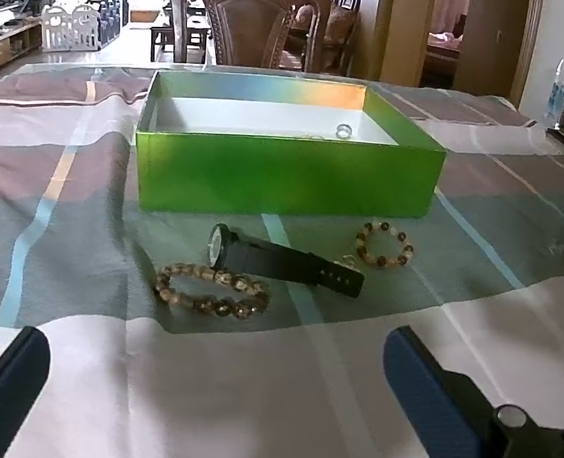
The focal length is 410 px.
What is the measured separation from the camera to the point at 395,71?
89.99 inches

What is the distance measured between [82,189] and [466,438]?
1.187 feet

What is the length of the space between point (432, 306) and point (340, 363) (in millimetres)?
98

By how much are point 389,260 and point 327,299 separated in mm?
73

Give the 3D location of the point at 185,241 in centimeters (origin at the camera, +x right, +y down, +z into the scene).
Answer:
(-7.4, 1.0, 31.1)

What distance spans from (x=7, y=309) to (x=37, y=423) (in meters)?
0.09

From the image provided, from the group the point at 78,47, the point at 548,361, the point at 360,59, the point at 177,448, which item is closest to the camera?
the point at 177,448

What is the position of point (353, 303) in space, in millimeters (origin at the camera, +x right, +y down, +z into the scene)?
(51, 52, 286)

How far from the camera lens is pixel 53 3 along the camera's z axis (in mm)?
4065

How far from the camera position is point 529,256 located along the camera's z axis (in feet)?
1.23

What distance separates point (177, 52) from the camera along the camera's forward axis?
103.1 cm

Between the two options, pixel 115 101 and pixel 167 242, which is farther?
pixel 115 101

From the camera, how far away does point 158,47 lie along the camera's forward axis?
3.48m

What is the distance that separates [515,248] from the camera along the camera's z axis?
382mm

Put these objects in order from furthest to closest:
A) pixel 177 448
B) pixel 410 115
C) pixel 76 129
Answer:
pixel 410 115 → pixel 76 129 → pixel 177 448

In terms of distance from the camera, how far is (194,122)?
1.617ft

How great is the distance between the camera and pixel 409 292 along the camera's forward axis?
0.999ft

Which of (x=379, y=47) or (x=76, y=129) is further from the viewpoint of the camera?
(x=379, y=47)

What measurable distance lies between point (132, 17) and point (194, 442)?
6.03 metres

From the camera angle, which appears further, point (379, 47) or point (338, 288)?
point (379, 47)

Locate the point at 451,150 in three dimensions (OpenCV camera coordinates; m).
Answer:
(0.258, -0.113, 0.578)

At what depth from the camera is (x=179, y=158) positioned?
0.31m

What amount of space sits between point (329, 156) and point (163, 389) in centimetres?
22.1
